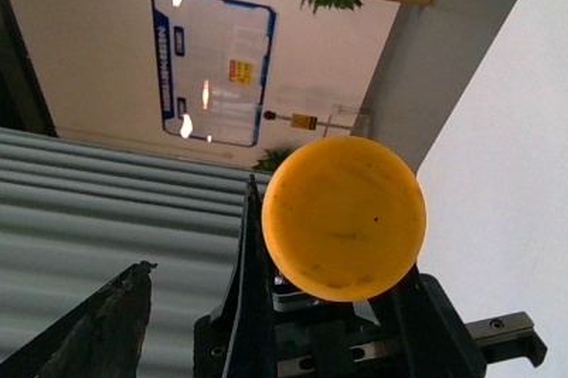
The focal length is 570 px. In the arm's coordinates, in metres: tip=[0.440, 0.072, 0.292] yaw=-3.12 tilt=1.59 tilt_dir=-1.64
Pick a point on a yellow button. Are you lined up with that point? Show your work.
Yellow button: pixel (343, 204)
Spot straight below the gripper: right of the picture
Error right in the picture ≈ -0.002 m
Error up in the picture ≈ 0.031 m
Picture right, in the arm's axes = (cos(yaw), sin(yaw)) = (cos(-3.12), sin(-3.12)) = (-1.000, -0.022)
Picture up, in the arm's axes = (-sin(yaw), cos(yaw)) = (0.022, -1.000)
Move = error right · picture right + error up · picture up = -0.002 · (-1.000, -0.022) + 0.031 · (0.022, -1.000) = (0.003, -0.031) m
Goal = tip + move = (0.440, 0.072) + (0.003, -0.031) = (0.443, 0.041) m
Length of the move = √(0.003² + (-0.031)²) = 0.031 m
Lined up (within 0.02 m)? 0.031 ≥ 0.02, so no
